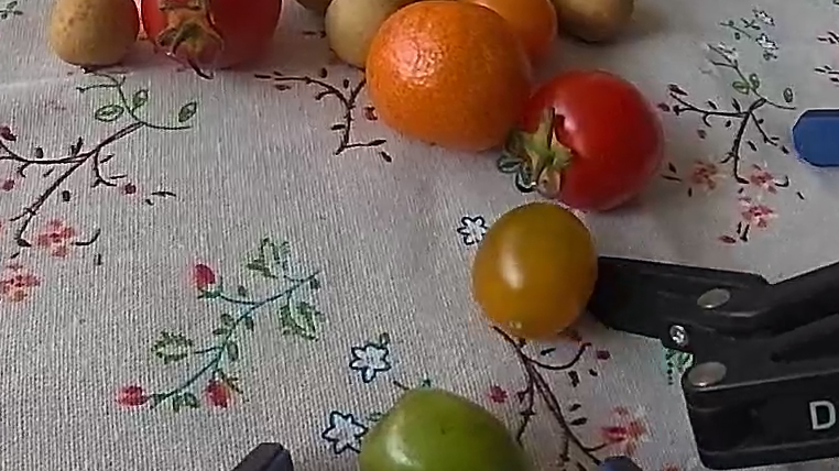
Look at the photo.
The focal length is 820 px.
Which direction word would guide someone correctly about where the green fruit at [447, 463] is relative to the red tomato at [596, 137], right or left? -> left
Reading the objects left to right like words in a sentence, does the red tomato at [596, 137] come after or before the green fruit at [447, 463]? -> after
